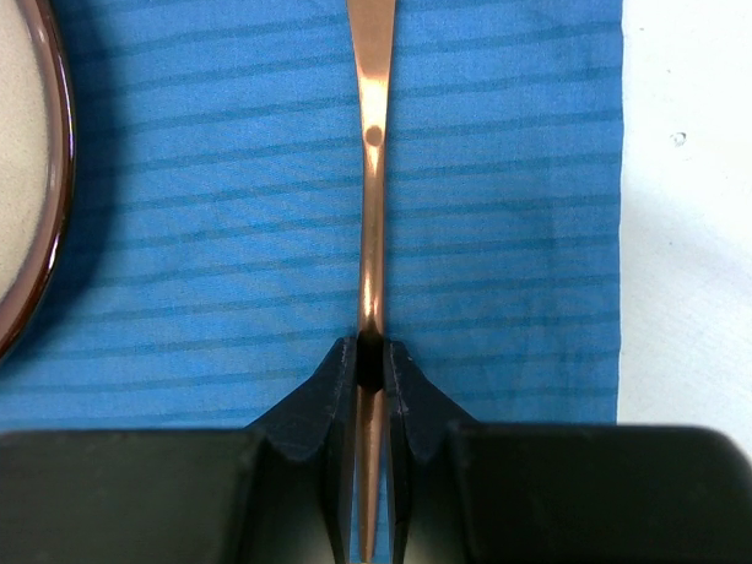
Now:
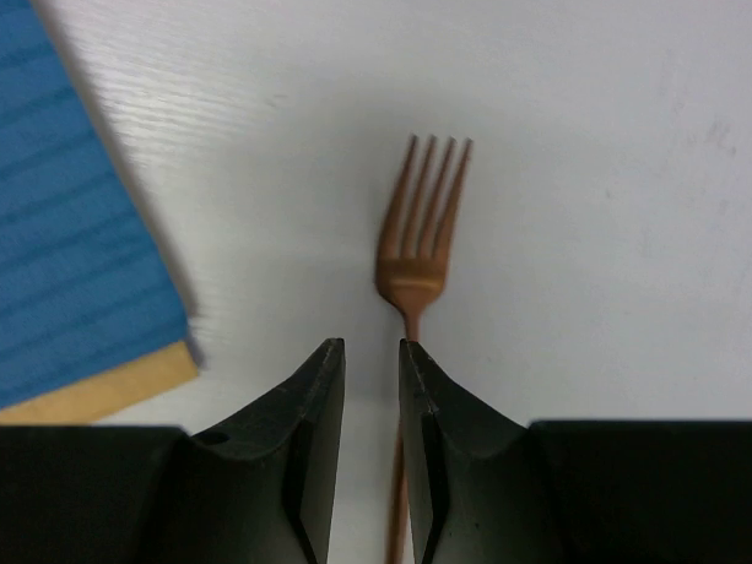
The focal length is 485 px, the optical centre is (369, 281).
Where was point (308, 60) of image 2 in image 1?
out of view
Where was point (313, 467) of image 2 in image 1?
on the gripper
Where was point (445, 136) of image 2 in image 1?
out of view
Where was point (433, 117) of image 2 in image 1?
out of view
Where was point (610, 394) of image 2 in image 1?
out of view
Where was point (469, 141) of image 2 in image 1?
out of view
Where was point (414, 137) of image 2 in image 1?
out of view
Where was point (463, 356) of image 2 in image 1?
out of view
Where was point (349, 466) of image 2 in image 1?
out of view
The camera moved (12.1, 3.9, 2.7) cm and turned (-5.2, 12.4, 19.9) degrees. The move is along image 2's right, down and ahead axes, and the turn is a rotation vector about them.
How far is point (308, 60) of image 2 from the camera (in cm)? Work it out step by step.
In image 1: out of view, so can't triangulate
Depth: about 14.8 cm
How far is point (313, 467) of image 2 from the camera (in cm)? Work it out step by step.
In image 1: it moves with the camera, so can't triangulate
Depth: about 9.5 cm
